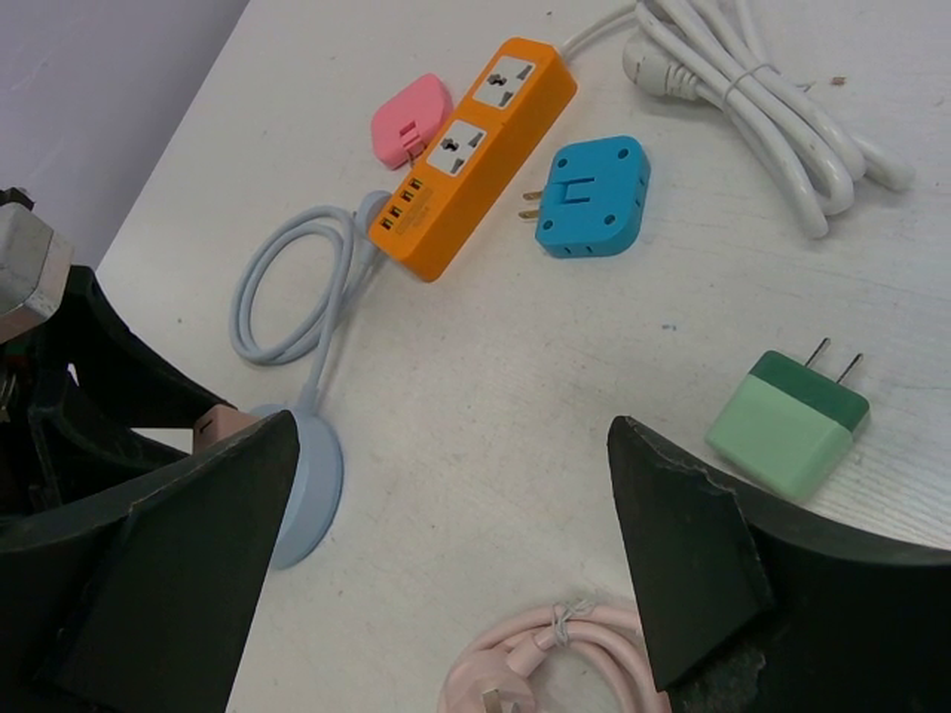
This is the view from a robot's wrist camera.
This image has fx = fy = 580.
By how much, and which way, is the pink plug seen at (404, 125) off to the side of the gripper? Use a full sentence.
The horizontal offset in the image from the tool tip to the pink plug seen at (404, 125) is 2 in to the left.
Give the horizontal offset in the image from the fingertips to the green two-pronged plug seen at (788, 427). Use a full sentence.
The side offset from the fingertips to the green two-pronged plug seen at (788, 427) works out to 5 in to the right.
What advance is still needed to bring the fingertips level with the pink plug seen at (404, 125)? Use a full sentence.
The along-axis distance from the fingertips to the pink plug seen at (404, 125) works out to 13 in.
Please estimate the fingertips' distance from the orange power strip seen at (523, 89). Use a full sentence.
The gap between the jaw tips and the orange power strip is about 11 in.
